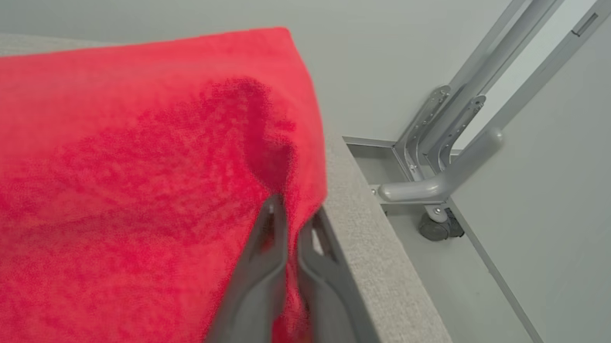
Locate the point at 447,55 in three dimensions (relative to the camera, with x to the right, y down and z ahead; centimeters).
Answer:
(25.5, -21.0, 69.4)

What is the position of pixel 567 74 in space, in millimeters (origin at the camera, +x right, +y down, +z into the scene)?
(380, -141, 556)

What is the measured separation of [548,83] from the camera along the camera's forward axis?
22.79 inches

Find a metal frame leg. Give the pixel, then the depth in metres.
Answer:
(445, 174), 0.736 metres

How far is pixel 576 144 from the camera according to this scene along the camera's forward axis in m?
0.539

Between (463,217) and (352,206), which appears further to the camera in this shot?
(463,217)

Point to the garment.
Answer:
(35,242)

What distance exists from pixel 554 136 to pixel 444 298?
1.027 feet

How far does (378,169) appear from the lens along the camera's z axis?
785mm

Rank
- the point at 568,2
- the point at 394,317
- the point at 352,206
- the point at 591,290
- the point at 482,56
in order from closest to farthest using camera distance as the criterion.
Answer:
the point at 394,317
the point at 352,206
the point at 591,290
the point at 568,2
the point at 482,56

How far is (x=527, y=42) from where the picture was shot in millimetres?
674

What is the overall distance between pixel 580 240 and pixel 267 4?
0.550 metres

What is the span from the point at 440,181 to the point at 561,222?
22.4 centimetres

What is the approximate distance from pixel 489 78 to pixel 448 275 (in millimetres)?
373

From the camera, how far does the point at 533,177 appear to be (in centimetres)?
59.4

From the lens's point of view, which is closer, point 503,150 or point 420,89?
point 503,150

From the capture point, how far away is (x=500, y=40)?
678 mm

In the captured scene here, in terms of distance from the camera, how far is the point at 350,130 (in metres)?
0.769

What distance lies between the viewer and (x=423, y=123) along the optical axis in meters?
0.778
